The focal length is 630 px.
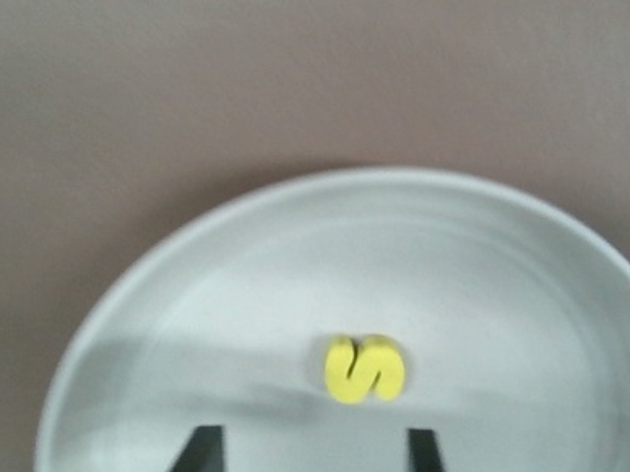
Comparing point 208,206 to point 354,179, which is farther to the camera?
point 208,206

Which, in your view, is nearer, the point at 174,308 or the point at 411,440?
the point at 411,440

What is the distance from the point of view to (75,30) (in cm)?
17.7

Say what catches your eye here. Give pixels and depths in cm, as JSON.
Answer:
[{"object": "beige plate", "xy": [569, 330], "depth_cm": 18.9}]

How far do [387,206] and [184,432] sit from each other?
0.317 feet

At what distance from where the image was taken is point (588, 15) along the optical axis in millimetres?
175

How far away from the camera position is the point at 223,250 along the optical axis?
0.176 metres

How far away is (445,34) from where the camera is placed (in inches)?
6.96

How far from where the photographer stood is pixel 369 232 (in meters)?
0.181

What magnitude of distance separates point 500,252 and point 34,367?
148 mm

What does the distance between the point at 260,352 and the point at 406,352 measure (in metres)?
0.045

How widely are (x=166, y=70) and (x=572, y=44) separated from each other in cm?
11.7

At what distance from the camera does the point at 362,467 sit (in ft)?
0.675

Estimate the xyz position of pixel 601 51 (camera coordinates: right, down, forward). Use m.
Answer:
(0.084, -0.054, 0.178)

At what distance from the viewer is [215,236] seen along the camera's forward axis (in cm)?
16.8

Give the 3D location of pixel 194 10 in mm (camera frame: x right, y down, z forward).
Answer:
(-33, -62, 176)

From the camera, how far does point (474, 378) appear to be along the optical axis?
0.197 metres

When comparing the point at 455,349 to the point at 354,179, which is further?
the point at 455,349
